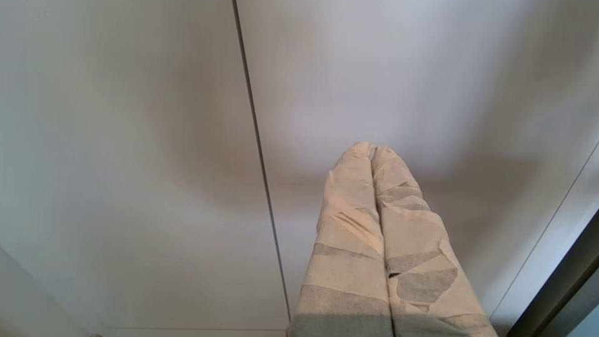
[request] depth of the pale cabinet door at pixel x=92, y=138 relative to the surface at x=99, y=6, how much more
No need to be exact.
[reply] Approximately 13 centimetres
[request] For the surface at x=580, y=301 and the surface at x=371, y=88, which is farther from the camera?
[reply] The surface at x=580, y=301
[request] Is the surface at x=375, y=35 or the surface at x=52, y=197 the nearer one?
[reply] The surface at x=375, y=35
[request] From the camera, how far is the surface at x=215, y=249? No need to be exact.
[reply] Approximately 74 centimetres
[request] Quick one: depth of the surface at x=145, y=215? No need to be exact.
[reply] Approximately 67 centimetres
